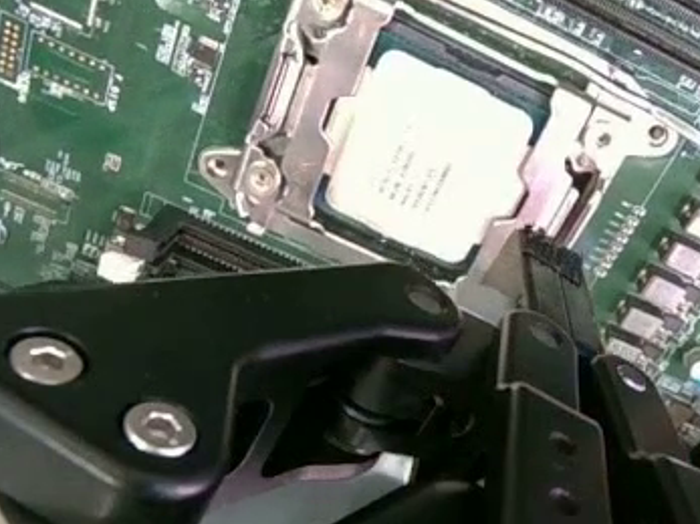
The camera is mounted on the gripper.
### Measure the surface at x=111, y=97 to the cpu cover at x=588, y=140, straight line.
approx. 11.7 cm

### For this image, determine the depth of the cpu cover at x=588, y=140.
approx. 18.1 cm

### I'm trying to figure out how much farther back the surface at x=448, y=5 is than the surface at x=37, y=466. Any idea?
approx. 10.9 cm

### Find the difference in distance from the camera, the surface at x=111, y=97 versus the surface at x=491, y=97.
approx. 2.9 cm

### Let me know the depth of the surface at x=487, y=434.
approx. 9.5 cm

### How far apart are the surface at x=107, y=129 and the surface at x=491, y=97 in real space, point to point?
approx. 9.8 cm

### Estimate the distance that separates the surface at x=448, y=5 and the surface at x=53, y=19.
approx. 9.4 cm

